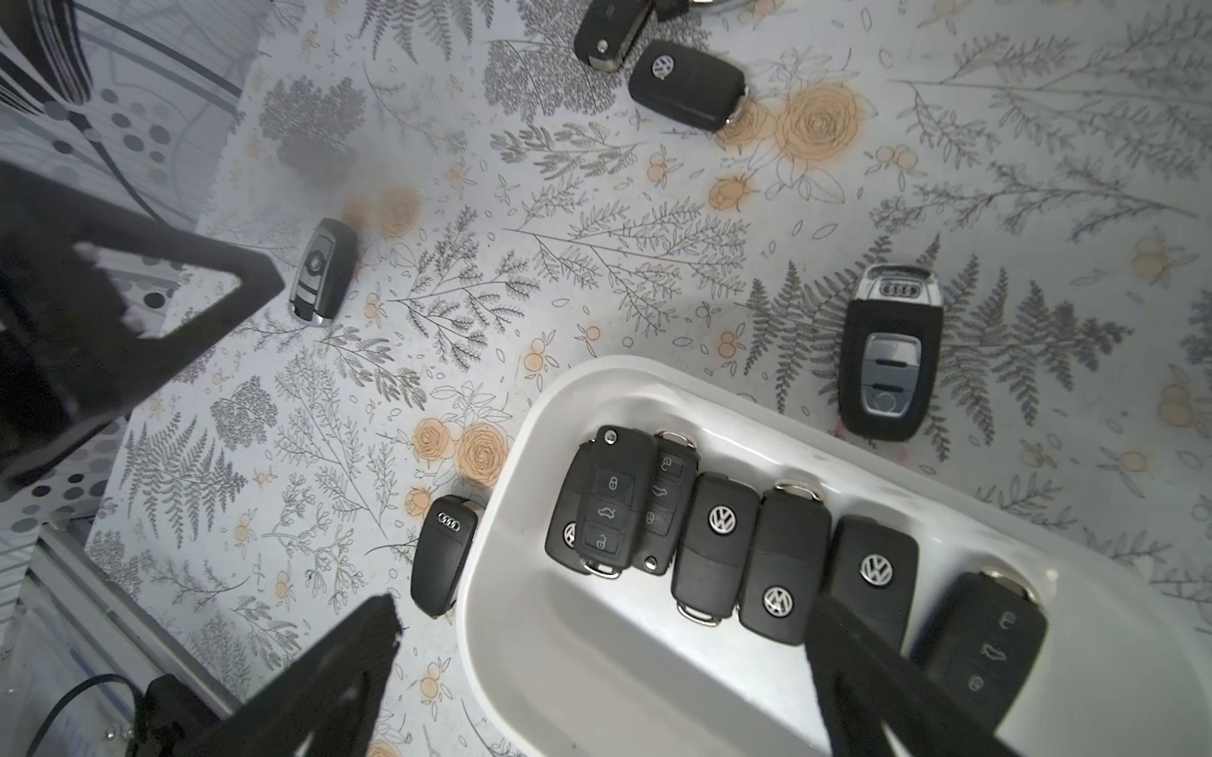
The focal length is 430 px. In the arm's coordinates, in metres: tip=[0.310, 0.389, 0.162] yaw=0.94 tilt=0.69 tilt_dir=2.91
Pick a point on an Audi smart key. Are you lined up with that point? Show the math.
Audi smart key: pixel (889, 354)
Where the gripper would land if lowered vertically: (679, 528)
Gap right in the image ~ 0.098 m
Gap up in the image ~ 0.078 m
Image right, in the arm's axes = (cos(yaw), sin(yaw)) = (cos(0.94), sin(0.94)) = (0.590, 0.808)
Image up, in the arm's axes = (-sin(yaw), cos(yaw)) = (-0.808, 0.590)
Move = gap right * image right + gap up * image up = 0.098 * (0.590, 0.808) + 0.078 * (-0.808, 0.590) = (-0.005, 0.125) m
Goal = tip + move = (0.310, 0.389) + (-0.005, 0.125) = (0.305, 0.514) m
Distance to move = sqrt((-0.005)**2 + 0.125**2) = 0.125 m
Lined up (within 0.02 m)? 0.125 >= 0.02, so no
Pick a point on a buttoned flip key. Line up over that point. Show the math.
Buttoned flip key: pixel (606, 504)
Where the gripper would land if lowered vertically: (679, 528)
Gap right in the image ~ -0.033 m
Gap up in the image ~ 0.012 m
Image right, in the arm's axes = (cos(yaw), sin(yaw)) = (cos(0.94), sin(0.94)) = (0.590, 0.808)
Image up, in the arm's axes = (-sin(yaw), cos(yaw)) = (-0.808, 0.590)
Move = gap right * image right + gap up * image up = -0.033 * (0.590, 0.808) + 0.012 * (-0.808, 0.590) = (-0.029, -0.020) m
Goal = tip + move = (0.310, 0.389) + (-0.029, -0.020) = (0.281, 0.369) m
Distance to move = sqrt((-0.029)**2 + (-0.020)**2) = 0.035 m
Already lined up (within 0.02 m)? 0.035 >= 0.02, so no
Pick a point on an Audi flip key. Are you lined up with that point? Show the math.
Audi flip key: pixel (447, 557)
Where the gripper would land if lowered vertically: (679, 528)
Gap right in the image ~ -0.137 m
Gap up in the image ~ -0.023 m
Image right, in the arm's axes = (cos(yaw), sin(yaw)) = (cos(0.94), sin(0.94)) = (0.590, 0.808)
Image up, in the arm's axes = (-sin(yaw), cos(yaw)) = (-0.808, 0.590)
Move = gap right * image right + gap up * image up = -0.137 * (0.590, 0.808) + (-0.023) * (-0.808, 0.590) = (-0.062, -0.124) m
Goal = tip + move = (0.310, 0.389) + (-0.062, -0.124) = (0.248, 0.265) m
Distance to move = sqrt((-0.062)**2 + (-0.124)**2) = 0.139 m
Lined up (within 0.02 m)? 0.139 >= 0.02, so no
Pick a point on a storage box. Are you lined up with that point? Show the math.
Storage box: pixel (577, 657)
Where the gripper would land if lowered vertically: (679, 528)
Gap right in the image ~ -0.058 m
Gap up in the image ~ -0.067 m
Image right, in the arm's axes = (cos(yaw), sin(yaw)) = (cos(0.94), sin(0.94)) = (0.590, 0.808)
Image up, in the arm's axes = (-sin(yaw), cos(yaw)) = (-0.808, 0.590)
Move = gap right * image right + gap up * image up = -0.058 * (0.590, 0.808) + (-0.067) * (-0.808, 0.590) = (0.020, -0.086) m
Goal = tip + move = (0.310, 0.389) + (0.020, -0.086) = (0.330, 0.303) m
Distance to move = sqrt(0.020**2 + (-0.086)**2) = 0.088 m
Lined up (within 0.02 m)? 0.088 >= 0.02, so no
